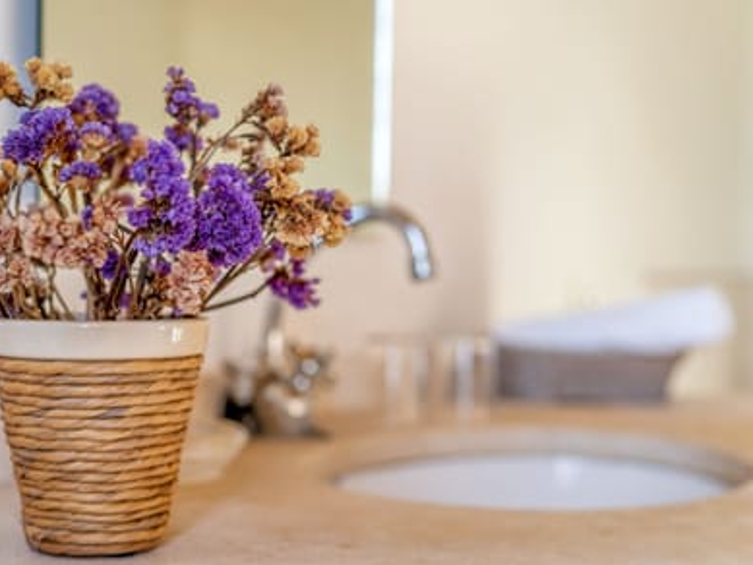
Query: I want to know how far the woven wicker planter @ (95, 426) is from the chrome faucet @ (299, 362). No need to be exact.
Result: 0.5 m.
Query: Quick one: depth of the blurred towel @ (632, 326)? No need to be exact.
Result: 1.8 m.
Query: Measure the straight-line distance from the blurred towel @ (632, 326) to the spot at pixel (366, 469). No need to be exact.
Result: 0.4 m.
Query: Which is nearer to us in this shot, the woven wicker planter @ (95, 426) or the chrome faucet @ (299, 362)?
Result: The woven wicker planter.
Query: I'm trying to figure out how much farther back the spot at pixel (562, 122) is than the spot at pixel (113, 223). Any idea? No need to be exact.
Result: 1.0 m.
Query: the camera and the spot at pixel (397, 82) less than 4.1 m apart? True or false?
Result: True.
